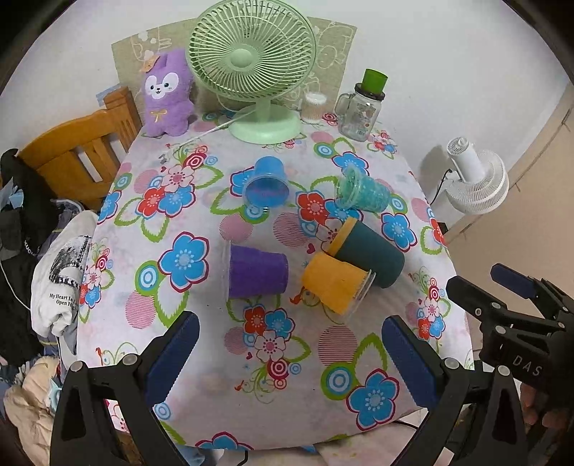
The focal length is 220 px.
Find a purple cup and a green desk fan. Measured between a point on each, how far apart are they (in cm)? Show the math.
Purple cup: at (257, 271), depth ≈ 25.1 cm
Green desk fan: at (251, 72), depth ≈ 25.6 cm
Difference across the image ≈ 30.2 cm
Depth difference = 25.6 - 25.1 = 0.5 cm
Straight-line distance = √(difference across the image² + depth difference²) = √(30.2² + 0.5²) = 30.2 cm
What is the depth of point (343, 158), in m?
0.448
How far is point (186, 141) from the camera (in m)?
0.431
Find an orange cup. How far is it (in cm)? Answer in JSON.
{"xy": [334, 287], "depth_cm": 26.0}
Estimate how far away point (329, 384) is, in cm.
25.3
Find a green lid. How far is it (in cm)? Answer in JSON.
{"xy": [375, 82], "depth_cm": 34.6}
